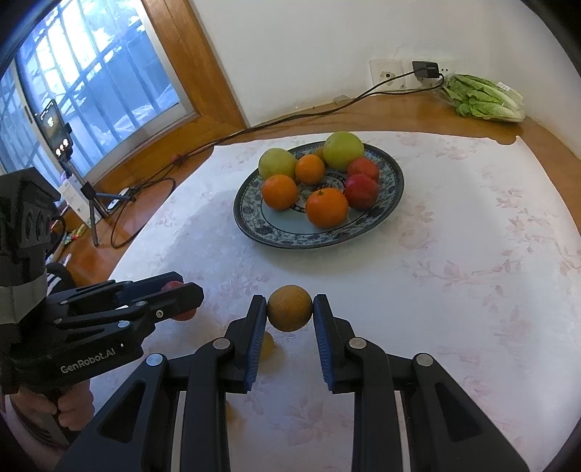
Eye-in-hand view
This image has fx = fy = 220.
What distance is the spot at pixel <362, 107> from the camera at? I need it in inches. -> approximately 15.4 in
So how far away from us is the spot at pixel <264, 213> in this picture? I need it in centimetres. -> approximately 22.7 cm
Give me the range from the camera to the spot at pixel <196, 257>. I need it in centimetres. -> approximately 22.3 cm
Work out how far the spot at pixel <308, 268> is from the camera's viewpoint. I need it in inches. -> approximately 6.9 in
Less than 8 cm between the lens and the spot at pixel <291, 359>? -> no
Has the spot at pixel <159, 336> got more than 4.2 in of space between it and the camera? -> yes
